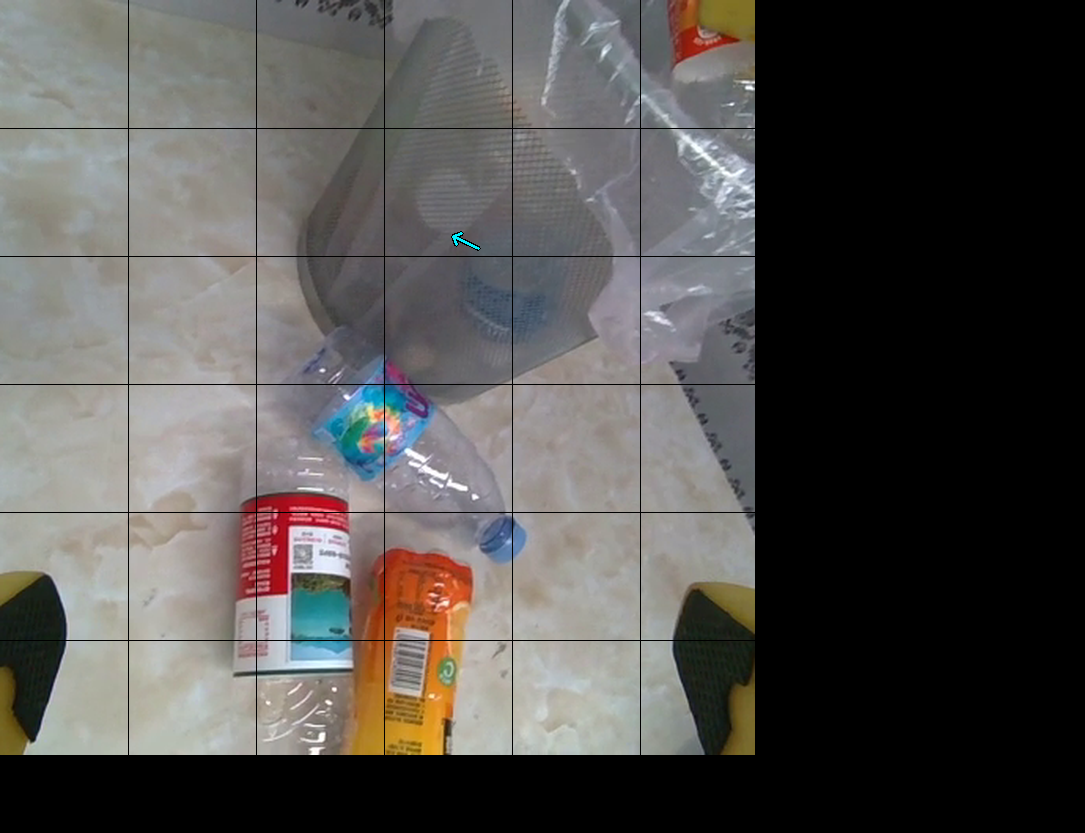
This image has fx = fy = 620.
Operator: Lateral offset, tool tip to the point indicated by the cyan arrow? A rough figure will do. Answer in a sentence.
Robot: Lining my fingers up with the point indicated by the cyan arrow takes a sideways move of 5 centimeters right.
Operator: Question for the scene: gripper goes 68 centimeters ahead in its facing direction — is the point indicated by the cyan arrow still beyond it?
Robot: no
